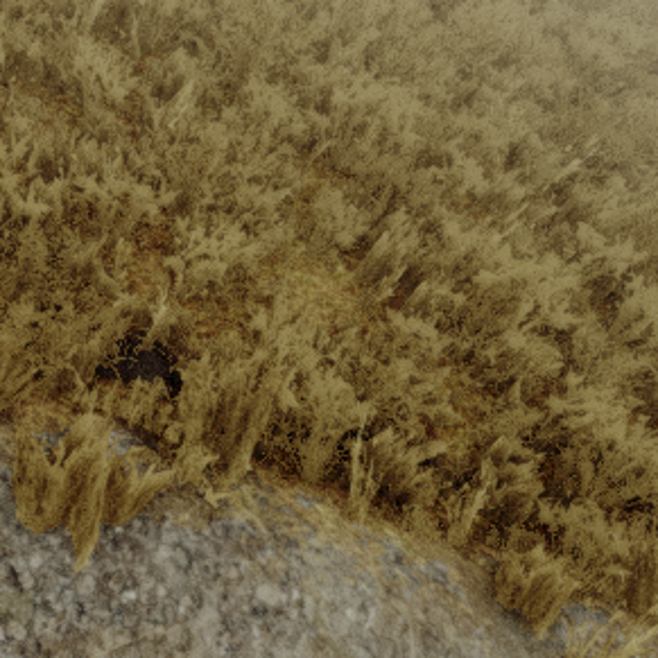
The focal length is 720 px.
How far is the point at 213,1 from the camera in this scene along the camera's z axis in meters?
5.68

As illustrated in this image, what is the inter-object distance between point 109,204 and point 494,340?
238 centimetres

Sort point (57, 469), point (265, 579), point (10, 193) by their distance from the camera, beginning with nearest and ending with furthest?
point (57, 469), point (265, 579), point (10, 193)

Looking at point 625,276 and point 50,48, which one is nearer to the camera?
point 50,48

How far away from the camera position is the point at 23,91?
165 inches

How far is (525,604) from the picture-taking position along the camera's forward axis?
3.27 meters

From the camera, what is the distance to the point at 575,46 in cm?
742

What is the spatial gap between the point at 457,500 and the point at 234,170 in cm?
212

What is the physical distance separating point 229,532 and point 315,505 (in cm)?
56

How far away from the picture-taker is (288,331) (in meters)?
3.16

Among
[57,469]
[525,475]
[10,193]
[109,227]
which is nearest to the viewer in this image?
[57,469]

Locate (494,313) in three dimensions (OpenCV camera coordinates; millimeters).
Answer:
(967, -104, 4661)

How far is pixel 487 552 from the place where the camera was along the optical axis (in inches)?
146

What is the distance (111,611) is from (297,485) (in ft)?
4.13

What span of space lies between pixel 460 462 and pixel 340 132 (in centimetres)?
233

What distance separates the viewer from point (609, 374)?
473 cm

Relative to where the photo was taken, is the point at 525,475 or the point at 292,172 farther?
the point at 292,172

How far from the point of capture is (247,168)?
154 inches

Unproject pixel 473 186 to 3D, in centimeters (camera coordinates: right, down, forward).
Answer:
(107, -111, 582)

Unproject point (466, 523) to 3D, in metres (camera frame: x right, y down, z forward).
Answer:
(0.62, 0.91, 3.58)

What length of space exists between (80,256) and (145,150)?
3.36 ft

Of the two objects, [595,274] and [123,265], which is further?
[595,274]

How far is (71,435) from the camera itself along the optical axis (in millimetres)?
2439
